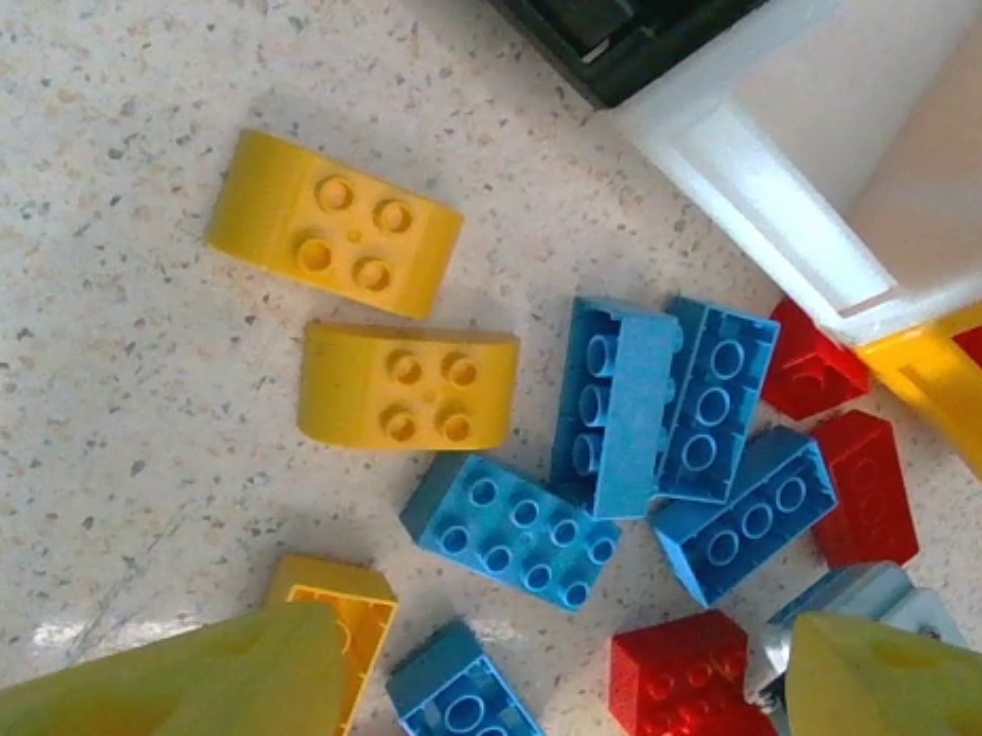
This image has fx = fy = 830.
The side of the image the blue brick at 459,709 must move toward to reach the yellow-orange lego at 304,217 is the left.
The blue brick at 459,709 is the target; the vertical direction the yellow-orange lego at 304,217 needs to travel in the image is down.
